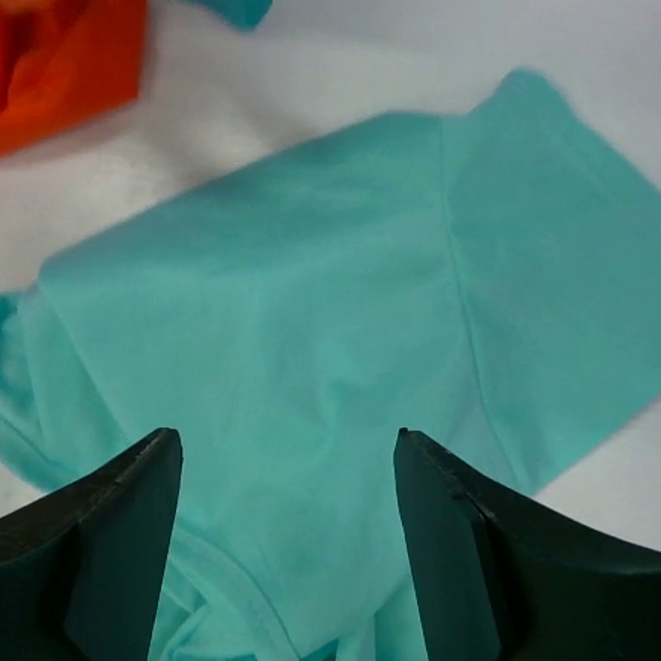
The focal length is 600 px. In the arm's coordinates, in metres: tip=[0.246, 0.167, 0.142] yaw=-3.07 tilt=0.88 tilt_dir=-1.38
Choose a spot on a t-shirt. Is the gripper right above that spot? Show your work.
T-shirt: pixel (473, 279)
Where the gripper would land: (334, 406)
Gap right in the image ≈ 0.068 m
Gap up in the image ≈ 0.061 m
Image right, in the arm's axes = (cos(yaw), sin(yaw)) = (cos(-3.07), sin(-3.07)) = (-0.997, -0.072)
Image up, in the arm's axes = (-sin(yaw), cos(yaw)) = (0.072, -0.997)
Move = gap right × image right + gap up × image up = 0.068 × (-0.997, -0.072) + 0.061 × (0.072, -0.997) = (-0.063, -0.066) m
Goal = tip + move = (0.246, 0.167) + (-0.063, -0.066) = (0.183, 0.101) m
Length of the move = √((-0.063)² + (-0.066)²) = 0.091 m
Lined up (within 0.02 m)? 0.091 ≥ 0.02, so no
